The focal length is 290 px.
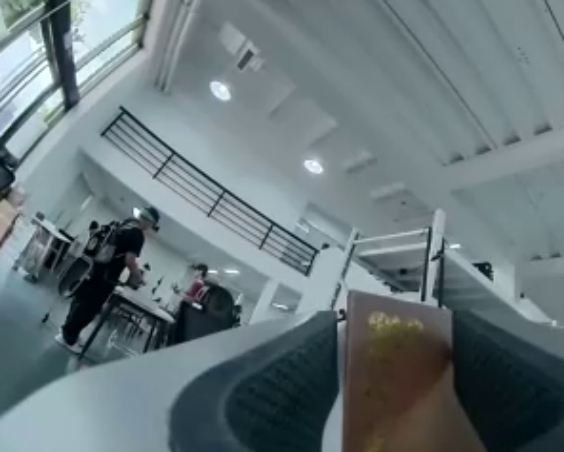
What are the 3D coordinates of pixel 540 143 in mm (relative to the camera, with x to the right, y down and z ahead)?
(1676, -500, 1334)

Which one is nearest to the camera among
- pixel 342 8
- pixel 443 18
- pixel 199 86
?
pixel 443 18

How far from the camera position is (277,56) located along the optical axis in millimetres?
1661

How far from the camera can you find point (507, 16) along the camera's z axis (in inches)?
35.49

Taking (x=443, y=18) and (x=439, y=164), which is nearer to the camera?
(x=443, y=18)

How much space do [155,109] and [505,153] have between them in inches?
300.64

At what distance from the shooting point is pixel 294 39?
5.036 feet

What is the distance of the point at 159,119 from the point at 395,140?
22.419 ft

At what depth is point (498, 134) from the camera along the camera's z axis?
5.082 feet

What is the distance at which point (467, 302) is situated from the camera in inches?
63.98

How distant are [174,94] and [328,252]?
570.6 cm

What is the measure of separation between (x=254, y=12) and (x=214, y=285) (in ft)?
5.431

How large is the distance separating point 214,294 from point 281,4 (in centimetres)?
182.7

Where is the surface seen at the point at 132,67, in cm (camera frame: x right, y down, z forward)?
(-341.1, -311.9, 576.9)

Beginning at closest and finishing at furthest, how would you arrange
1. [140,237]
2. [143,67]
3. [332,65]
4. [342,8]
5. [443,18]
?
[443,18] → [342,8] → [332,65] → [140,237] → [143,67]

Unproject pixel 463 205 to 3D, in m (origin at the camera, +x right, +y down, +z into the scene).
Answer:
(1.516, -0.134, 2.113)

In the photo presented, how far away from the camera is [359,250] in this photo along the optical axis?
1.632 m

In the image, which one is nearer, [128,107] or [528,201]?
[528,201]

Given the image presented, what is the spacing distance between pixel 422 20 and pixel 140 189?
6.830 metres

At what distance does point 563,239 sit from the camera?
6.891 ft

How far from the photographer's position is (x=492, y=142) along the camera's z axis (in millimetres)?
1632

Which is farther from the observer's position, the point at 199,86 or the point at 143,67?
the point at 199,86

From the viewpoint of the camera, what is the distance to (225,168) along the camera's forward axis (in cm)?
762.6
